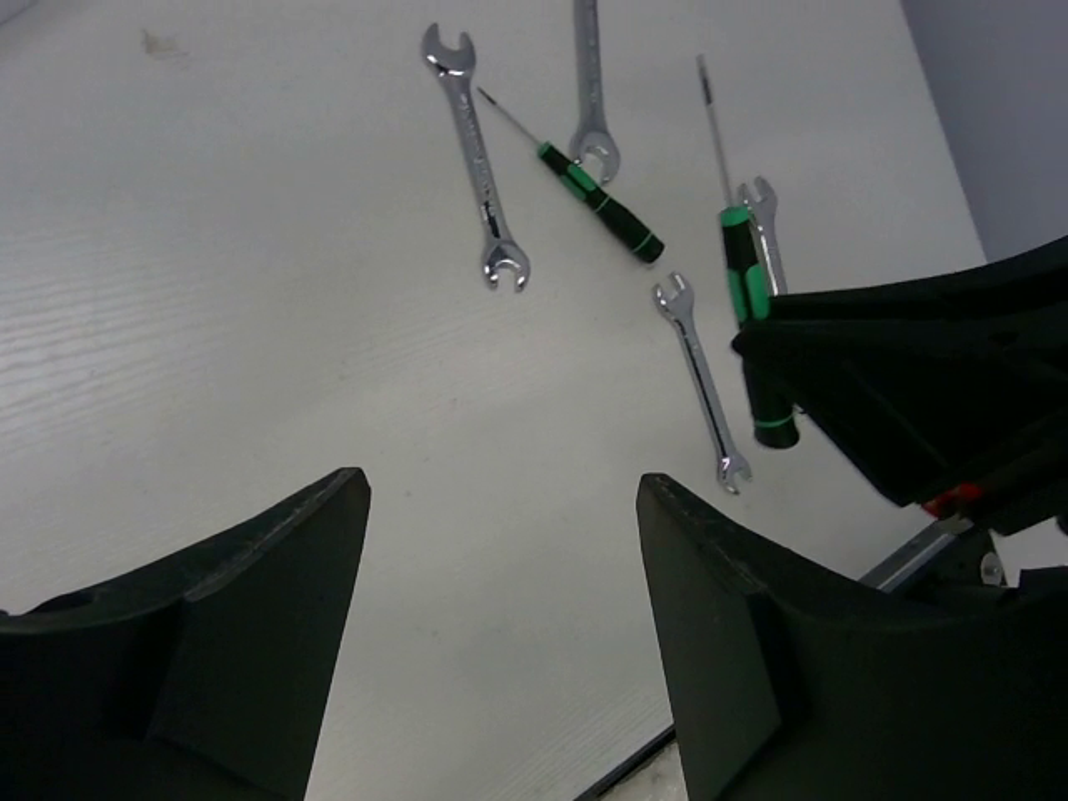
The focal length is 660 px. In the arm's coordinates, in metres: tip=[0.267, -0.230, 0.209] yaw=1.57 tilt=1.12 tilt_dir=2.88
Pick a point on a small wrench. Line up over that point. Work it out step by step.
Small wrench: pixel (676, 307)
Spot straight below the gripper: (334, 504)
Gap right in the image ≈ 0.207 m
Gap up in the image ≈ 0.128 m
Image right, in the arm's axes = (cos(yaw), sin(yaw)) = (cos(1.57), sin(1.57)) = (0.001, 1.000)
Image up, in the arm's axes = (-sin(yaw), cos(yaw)) = (-1.000, 0.001)
Move = gap right × image right + gap up × image up = 0.207 × (0.001, 1.000) + 0.128 × (-1.000, 0.001) = (-0.128, 0.207) m
Goal = tip + move = (0.267, -0.230) + (-0.128, 0.207) = (0.139, -0.023) m
Distance to move = √((-0.128)² + 0.207²) = 0.243 m
Lined up before the move (within 0.02 m)? 0.243 ≥ 0.02, so no
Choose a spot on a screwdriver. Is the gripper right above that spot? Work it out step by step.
Screwdriver: pixel (628, 229)
Spot straight below the gripper: (334, 504)
Gap right in the image ≈ 0.162 m
Gap up in the image ≈ 0.168 m
Image right, in the arm's axes = (cos(yaw), sin(yaw)) = (cos(1.57), sin(1.57)) = (0.001, 1.000)
Image up, in the arm's axes = (-sin(yaw), cos(yaw)) = (-1.000, 0.001)
Move = gap right × image right + gap up × image up = 0.162 × (0.001, 1.000) + 0.168 × (-1.000, 0.001) = (-0.168, 0.162) m
Goal = tip + move = (0.267, -0.230) + (-0.168, 0.162) = (0.099, -0.068) m
Distance to move = √((-0.168)² + 0.162²) = 0.233 m
Lined up (within 0.02 m)? 0.233 ≥ 0.02, so no
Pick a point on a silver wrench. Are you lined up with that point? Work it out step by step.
Silver wrench: pixel (454, 65)
Spot straight below the gripper: (334, 504)
Gap right in the image ≈ 0.051 m
Gap up in the image ≈ 0.247 m
Image right, in the arm's axes = (cos(yaw), sin(yaw)) = (cos(1.57), sin(1.57)) = (0.001, 1.000)
Image up, in the arm's axes = (-sin(yaw), cos(yaw)) = (-1.000, 0.001)
Move = gap right × image right + gap up × image up = 0.051 × (0.001, 1.000) + 0.247 × (-1.000, 0.001) = (-0.247, 0.051) m
Goal = tip + move = (0.267, -0.230) + (-0.247, 0.051) = (0.020, -0.179) m
Distance to move = √((-0.247)² + 0.051²) = 0.252 m
Lined up (within 0.02 m)? 0.252 ≥ 0.02, so no
